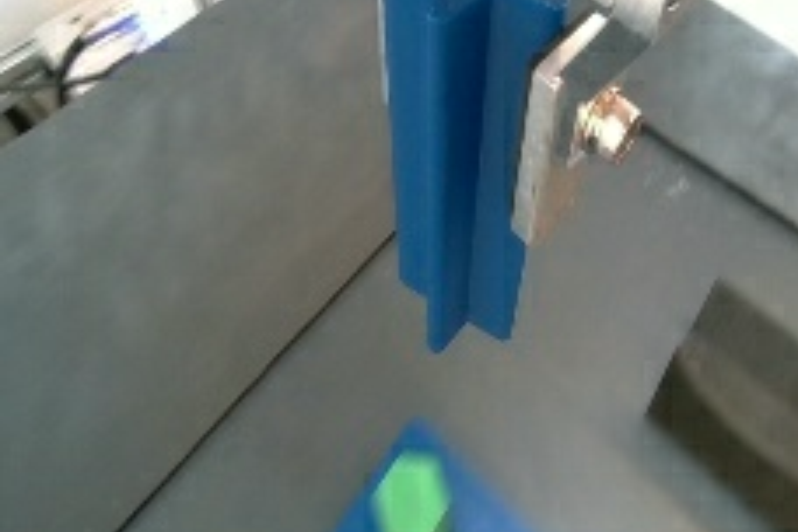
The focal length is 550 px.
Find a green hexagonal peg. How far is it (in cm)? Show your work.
Pixel: (411, 505)
Edges: (376, 516), (449, 516)
Apparent size = 449 − 376 = 73 px
Real size ≈ 4.1 cm
Distance = focal length × real size / apparent size = 550 × 4.1 / 73 = 30.9 cm
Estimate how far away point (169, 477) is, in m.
0.422
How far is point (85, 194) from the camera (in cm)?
38.9
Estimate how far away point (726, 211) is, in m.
0.541
